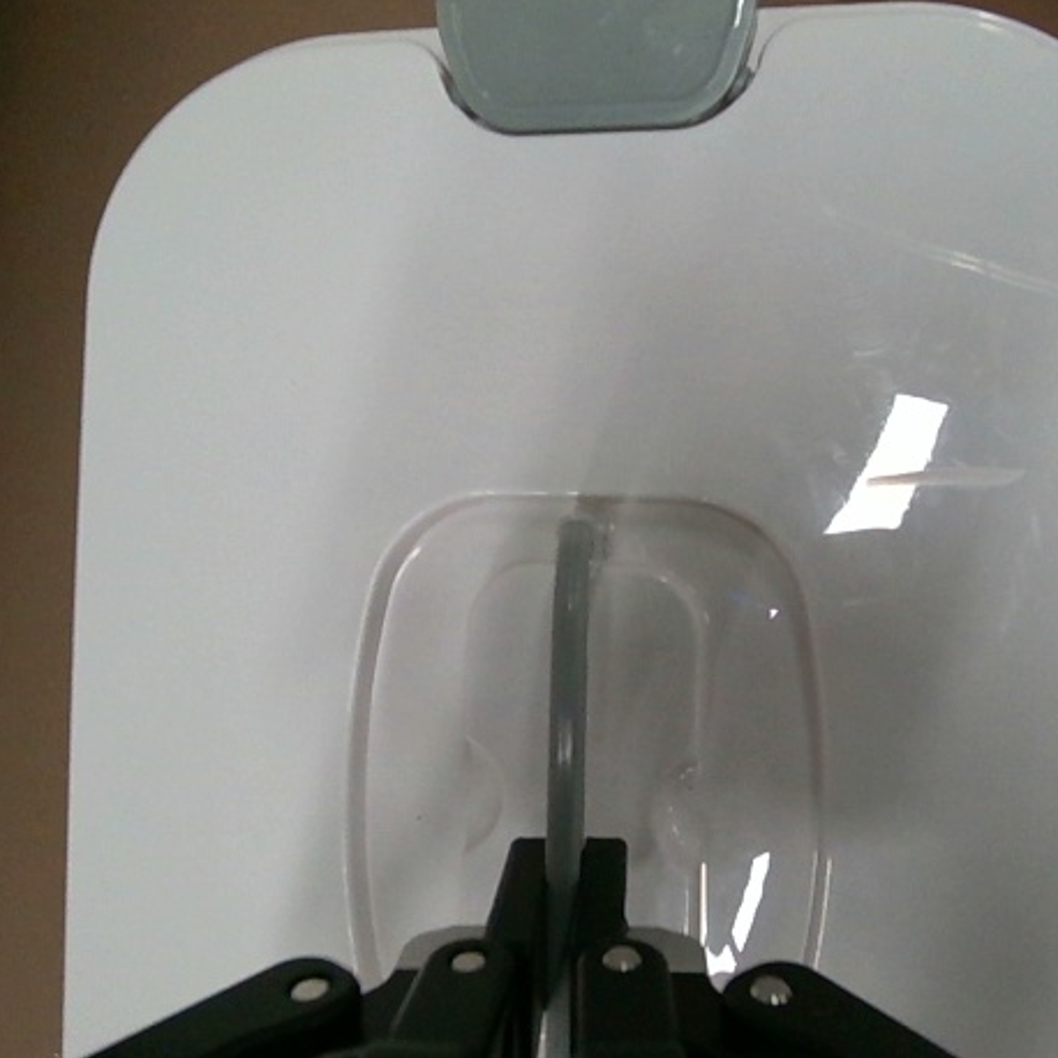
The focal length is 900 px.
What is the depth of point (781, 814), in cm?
17.3
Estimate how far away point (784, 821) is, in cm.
17.3
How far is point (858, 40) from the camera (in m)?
0.171
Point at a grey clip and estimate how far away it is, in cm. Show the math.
Pixel: (546, 61)
Endpoints: (446, 62), (744, 62)
Apparent size = 744 - 446 = 298 px
Actual size ~ 5.7 cm
Distance = focal length * actual size / apparent size = 900 * 5.7 / 298 = 17.2 cm
